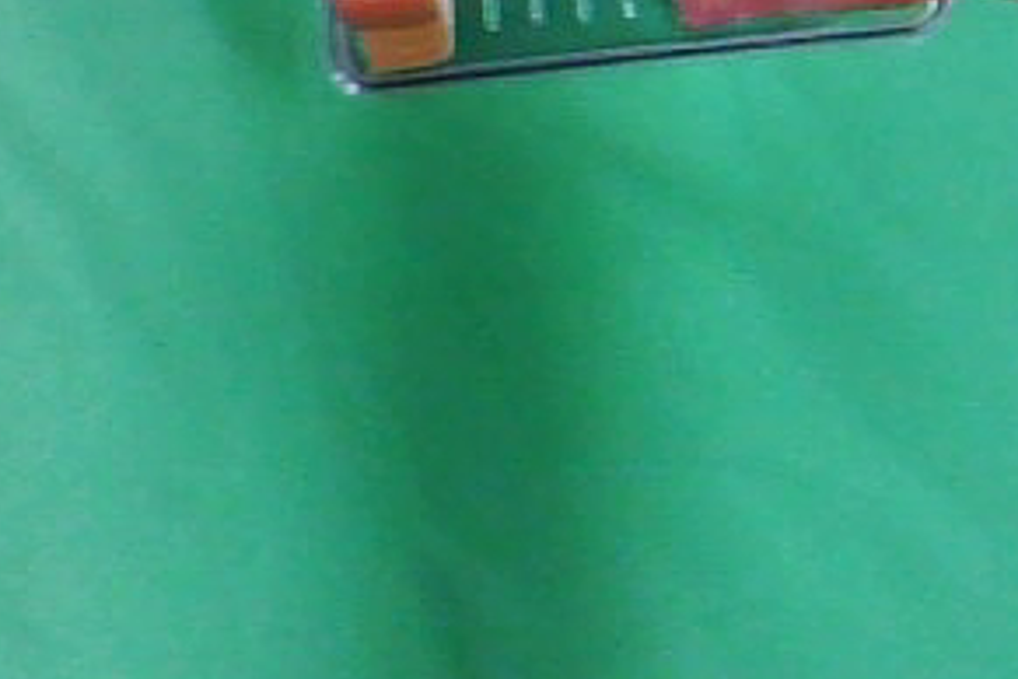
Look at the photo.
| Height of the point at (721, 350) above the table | 0 millimeters |
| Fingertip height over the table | 275 millimeters |
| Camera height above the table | 397 millimeters |
